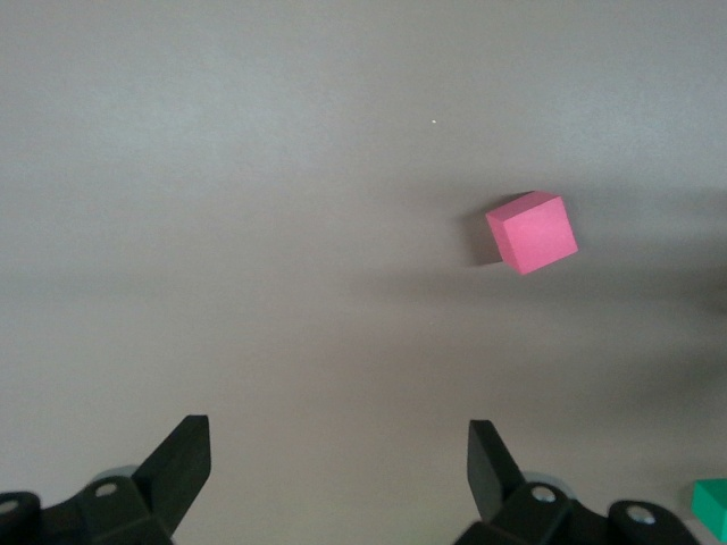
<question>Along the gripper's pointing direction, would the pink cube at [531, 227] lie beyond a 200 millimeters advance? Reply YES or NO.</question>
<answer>YES</answer>
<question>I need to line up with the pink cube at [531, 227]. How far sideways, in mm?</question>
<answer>167 millimeters right</answer>
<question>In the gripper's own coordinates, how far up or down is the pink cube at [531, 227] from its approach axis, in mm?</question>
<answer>87 millimeters up</answer>
